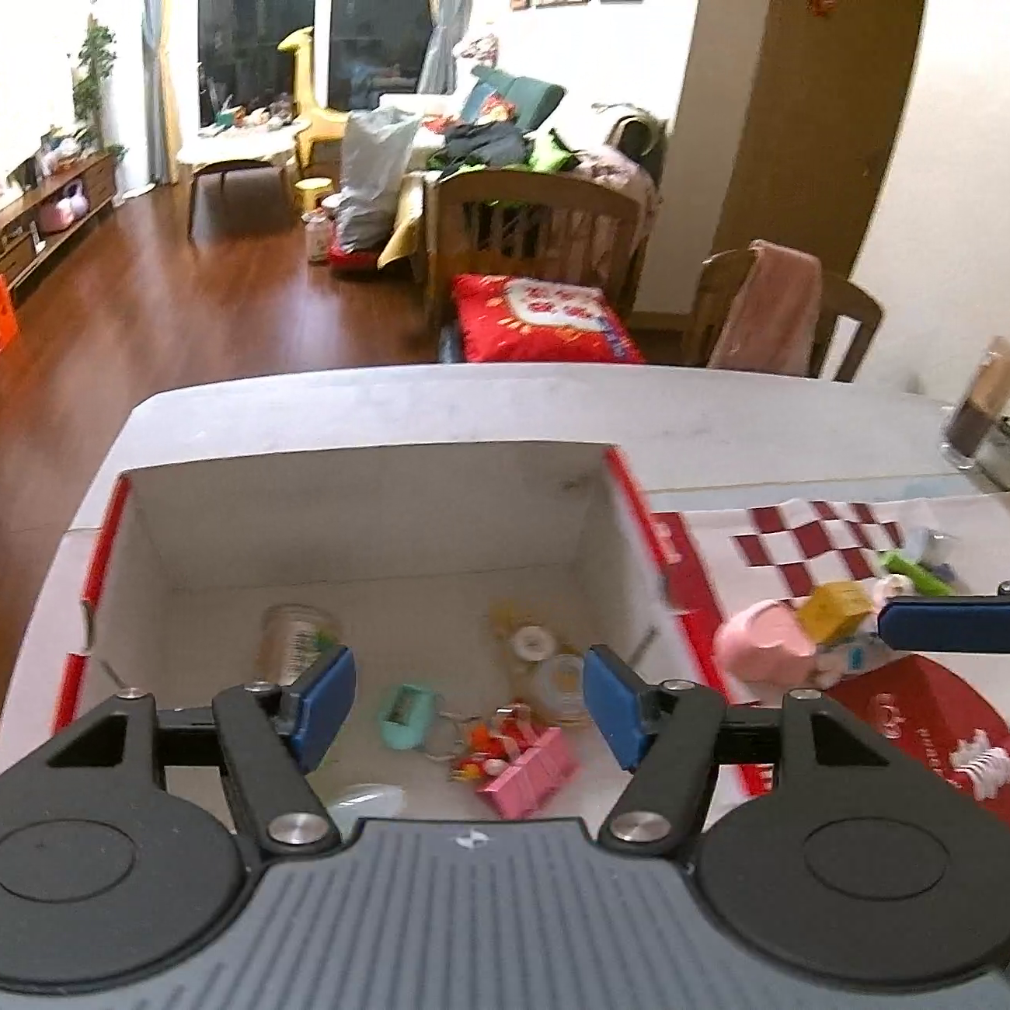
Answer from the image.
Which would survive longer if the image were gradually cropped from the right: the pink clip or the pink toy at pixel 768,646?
the pink clip
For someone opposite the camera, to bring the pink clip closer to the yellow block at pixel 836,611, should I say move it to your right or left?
left
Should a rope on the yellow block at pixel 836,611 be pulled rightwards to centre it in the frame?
no
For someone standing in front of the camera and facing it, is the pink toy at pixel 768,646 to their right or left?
left
